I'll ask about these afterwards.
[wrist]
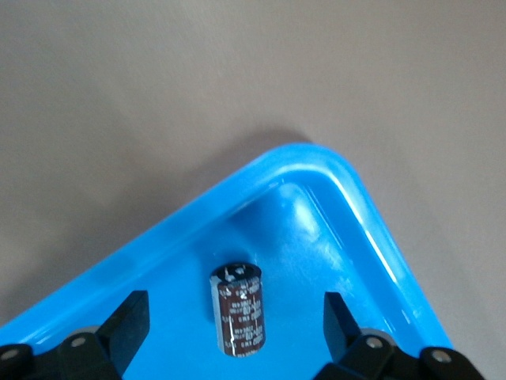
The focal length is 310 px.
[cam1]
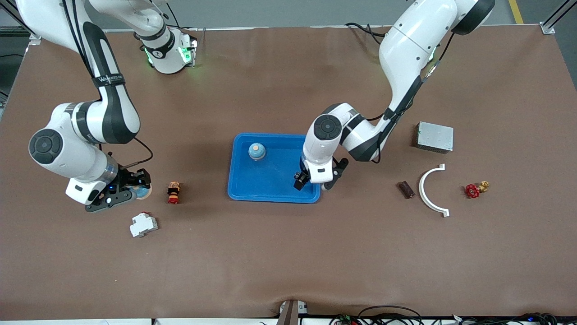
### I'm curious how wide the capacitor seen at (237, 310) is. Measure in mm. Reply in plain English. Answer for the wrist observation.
Maybe 29 mm.

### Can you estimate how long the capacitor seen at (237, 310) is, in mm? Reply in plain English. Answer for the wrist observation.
54 mm end to end.

